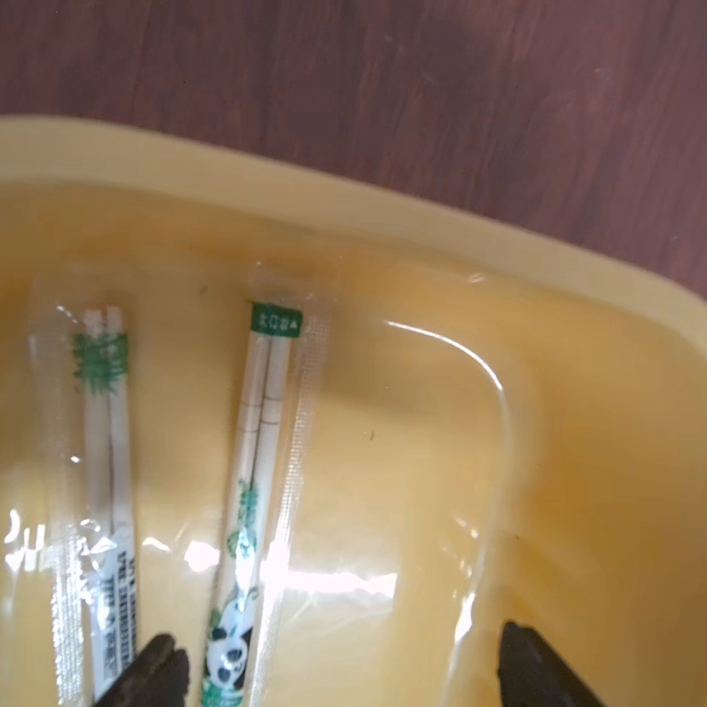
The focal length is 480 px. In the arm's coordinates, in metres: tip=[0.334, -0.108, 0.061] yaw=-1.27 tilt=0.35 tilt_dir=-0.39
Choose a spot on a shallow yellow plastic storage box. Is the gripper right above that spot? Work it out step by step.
Shallow yellow plastic storage box: pixel (547, 471)
Spot straight below the gripper: (317, 524)
Offset right in the picture ≈ 0.064 m
Offset up in the picture ≈ 0.014 m
Picture right, in the arm's axes = (cos(yaw), sin(yaw)) = (cos(-1.27), sin(-1.27)) = (0.296, -0.955)
Picture up, in the arm's axes = (-sin(yaw), cos(yaw)) = (0.955, 0.296)
Move = offset right × picture right + offset up × picture up = 0.064 × (0.296, -0.955) + 0.014 × (0.955, 0.296) = (0.032, -0.057) m
New position = tip + move = (0.334, -0.108) + (0.032, -0.057) = (0.366, -0.165) m
Distance to move = √(0.032² + (-0.057)²) = 0.065 m
Lined up (within 0.02 m)? 0.065 ≥ 0.02, so no
